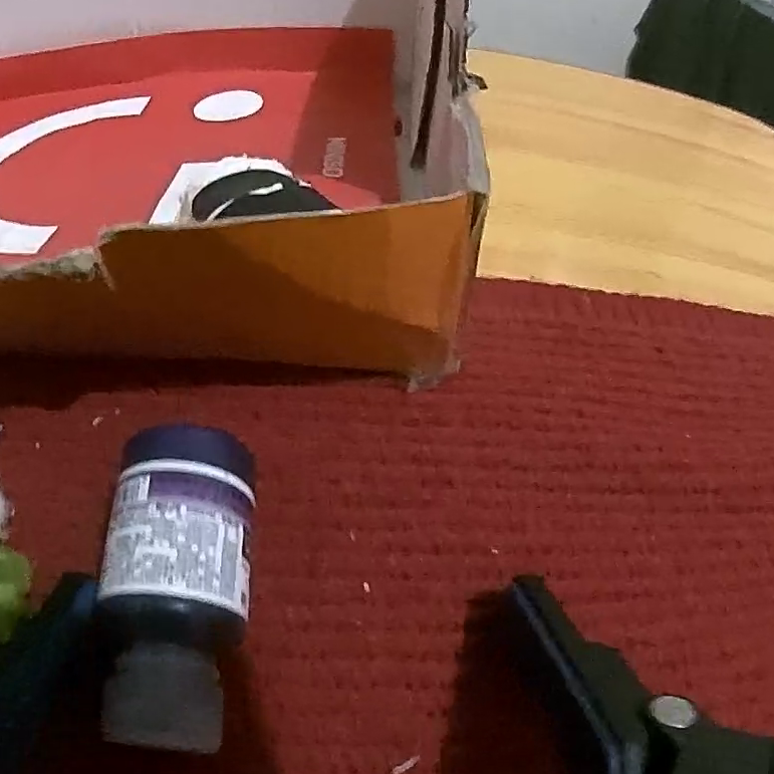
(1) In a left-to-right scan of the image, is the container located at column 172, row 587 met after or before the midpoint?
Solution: Before.
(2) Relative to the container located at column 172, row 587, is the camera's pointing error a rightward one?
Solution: Yes.
